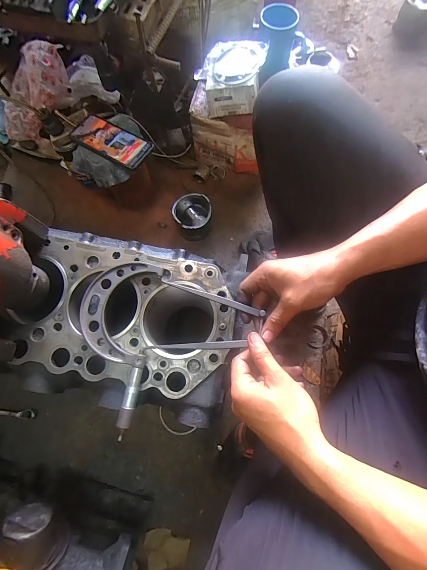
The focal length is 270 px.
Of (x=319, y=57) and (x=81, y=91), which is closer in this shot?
(x=81, y=91)

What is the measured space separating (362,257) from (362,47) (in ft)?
3.319

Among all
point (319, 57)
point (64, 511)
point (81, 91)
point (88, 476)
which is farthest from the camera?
point (319, 57)

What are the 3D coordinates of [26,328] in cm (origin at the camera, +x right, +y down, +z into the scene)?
(-24.9, 5.8, 36.5)

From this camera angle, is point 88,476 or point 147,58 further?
point 88,476

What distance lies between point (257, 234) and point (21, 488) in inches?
28.77

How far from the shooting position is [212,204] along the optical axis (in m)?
0.761

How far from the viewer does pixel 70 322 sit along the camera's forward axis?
36.7 cm

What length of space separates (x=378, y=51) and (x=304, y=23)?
0.877 feet

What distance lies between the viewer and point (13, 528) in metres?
0.389

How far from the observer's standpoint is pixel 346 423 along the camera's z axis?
1.038 feet

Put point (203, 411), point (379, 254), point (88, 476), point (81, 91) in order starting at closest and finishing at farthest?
point (379, 254) → point (203, 411) → point (88, 476) → point (81, 91)

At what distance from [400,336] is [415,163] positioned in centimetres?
22.3

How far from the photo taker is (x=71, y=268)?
1.281 feet

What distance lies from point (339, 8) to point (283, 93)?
1060mm

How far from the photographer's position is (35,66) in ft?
2.189

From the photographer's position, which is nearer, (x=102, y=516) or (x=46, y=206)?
(x=102, y=516)

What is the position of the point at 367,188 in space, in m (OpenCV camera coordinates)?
(0.217, -0.136, 0.386)

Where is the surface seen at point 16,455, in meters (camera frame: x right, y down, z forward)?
(-0.431, 0.373, 0.599)

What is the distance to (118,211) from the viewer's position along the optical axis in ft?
2.470

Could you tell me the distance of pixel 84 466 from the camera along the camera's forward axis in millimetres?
587

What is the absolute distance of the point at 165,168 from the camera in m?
0.772

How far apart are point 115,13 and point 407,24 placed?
94.9 cm
